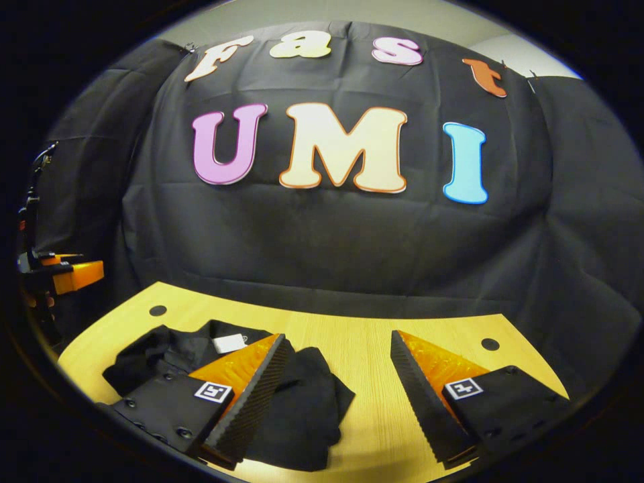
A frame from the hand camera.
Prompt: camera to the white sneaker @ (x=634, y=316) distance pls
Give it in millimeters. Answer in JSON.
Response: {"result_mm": null}

Prompt: What's the difference between how far the spot at (x=276, y=170) is and how far the black garment @ (x=306, y=408) is from the camera (millimeters)? Answer in JSON.
Response: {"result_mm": 402}

Prompt: Work out how far the counter @ (x=365, y=349) is from the camera's viewpoint. Give it in millimeters. Answer in JSON.
Response: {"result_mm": 385}

Prompt: Find the real distance, not the image one, between the spot at (x=251, y=380) and the spot at (x=175, y=220). Give it in millimeters. Answer in JSON.
Response: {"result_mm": 830}

